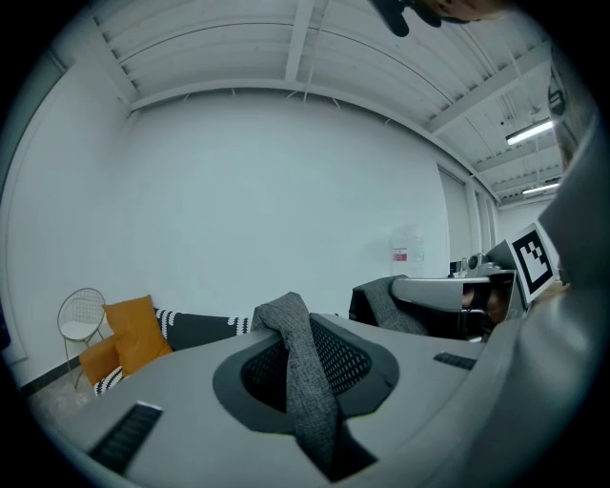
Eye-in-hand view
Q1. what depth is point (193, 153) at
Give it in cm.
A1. 92.1 cm

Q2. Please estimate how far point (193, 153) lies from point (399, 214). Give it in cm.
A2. 200.1 cm

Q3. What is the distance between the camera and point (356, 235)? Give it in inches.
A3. 46.3 in

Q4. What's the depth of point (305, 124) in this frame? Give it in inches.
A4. 45.6 in

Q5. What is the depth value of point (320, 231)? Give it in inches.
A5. 43.8 in

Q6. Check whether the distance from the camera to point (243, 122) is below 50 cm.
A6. no

